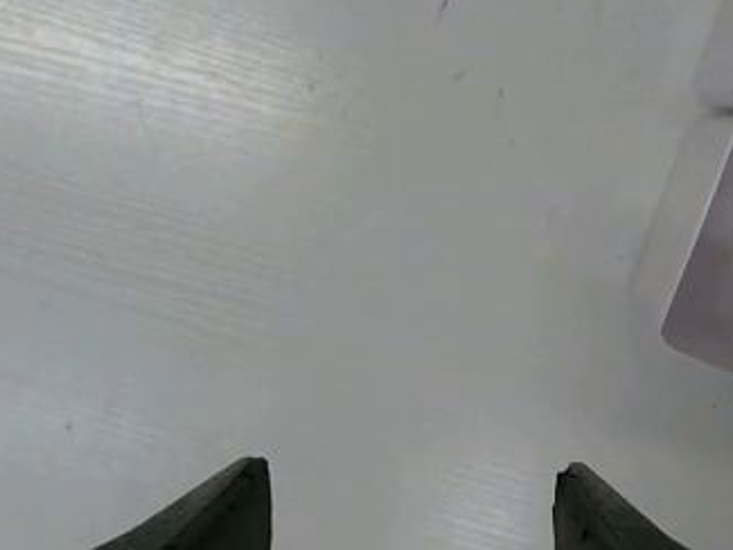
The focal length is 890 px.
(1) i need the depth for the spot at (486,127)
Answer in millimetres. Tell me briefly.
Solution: About 398 mm from the camera.
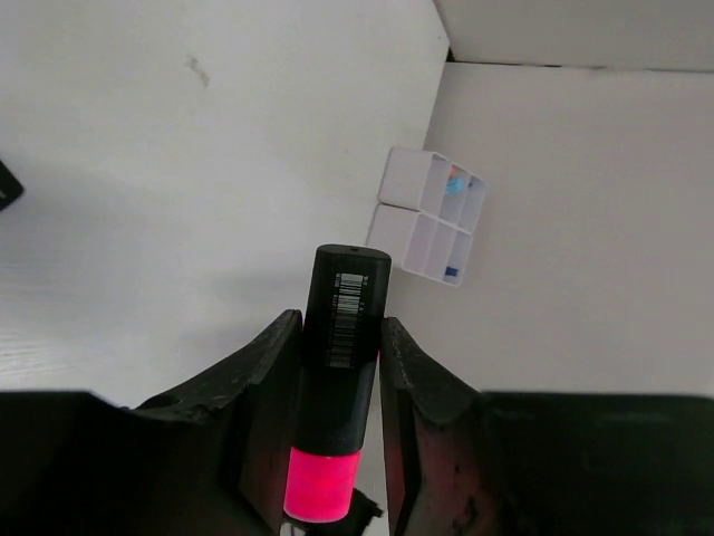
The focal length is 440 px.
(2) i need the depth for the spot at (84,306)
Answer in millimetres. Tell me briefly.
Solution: About 304 mm from the camera.
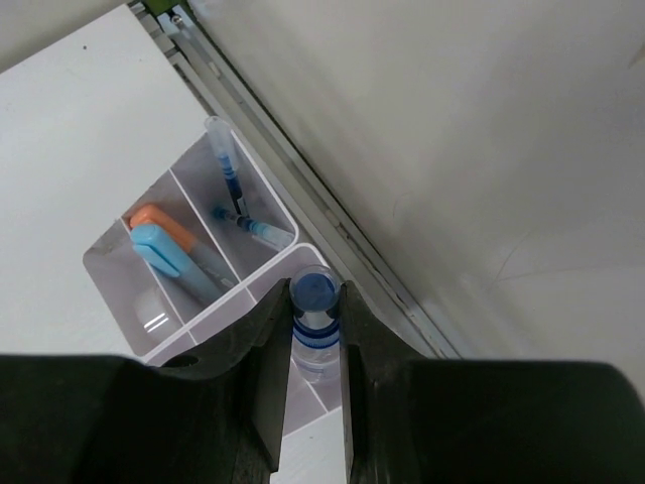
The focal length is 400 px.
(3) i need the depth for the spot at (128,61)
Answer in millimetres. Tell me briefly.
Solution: About 403 mm from the camera.
